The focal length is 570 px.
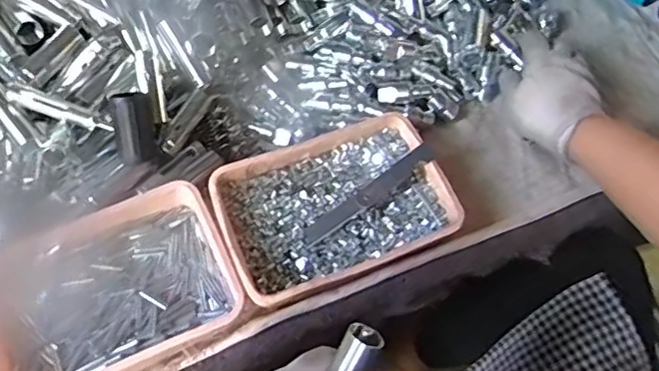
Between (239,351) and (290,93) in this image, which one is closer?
(239,351)

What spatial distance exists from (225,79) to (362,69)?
0.457 ft

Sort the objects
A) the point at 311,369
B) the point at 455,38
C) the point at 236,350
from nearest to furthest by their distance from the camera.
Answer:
the point at 311,369
the point at 236,350
the point at 455,38

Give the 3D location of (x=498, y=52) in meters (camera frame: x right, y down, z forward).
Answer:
(0.180, -0.142, 0.609)

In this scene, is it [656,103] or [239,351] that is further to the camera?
[656,103]

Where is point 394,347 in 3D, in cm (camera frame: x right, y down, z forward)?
(10.6, 26.4, 93.1)

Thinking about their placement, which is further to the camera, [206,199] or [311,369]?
[206,199]

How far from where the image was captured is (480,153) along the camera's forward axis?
0.58m

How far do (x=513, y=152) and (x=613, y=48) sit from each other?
206mm

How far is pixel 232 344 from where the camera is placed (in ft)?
1.55

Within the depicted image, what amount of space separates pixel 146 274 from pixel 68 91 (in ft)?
0.63

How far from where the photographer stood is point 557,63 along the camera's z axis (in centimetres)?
54.8

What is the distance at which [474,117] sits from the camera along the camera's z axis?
0.61m

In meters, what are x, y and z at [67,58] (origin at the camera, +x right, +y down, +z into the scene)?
(-0.245, -0.119, 0.534)

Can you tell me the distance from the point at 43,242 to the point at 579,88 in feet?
1.66

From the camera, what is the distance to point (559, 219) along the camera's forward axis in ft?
1.79

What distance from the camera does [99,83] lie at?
21.59 inches

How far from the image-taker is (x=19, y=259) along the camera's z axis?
48.6 cm

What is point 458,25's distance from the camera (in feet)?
2.08

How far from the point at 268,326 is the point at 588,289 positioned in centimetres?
36.0

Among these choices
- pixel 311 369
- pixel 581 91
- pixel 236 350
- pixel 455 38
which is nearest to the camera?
pixel 311 369

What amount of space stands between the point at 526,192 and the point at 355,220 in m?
0.17

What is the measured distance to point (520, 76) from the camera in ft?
1.91
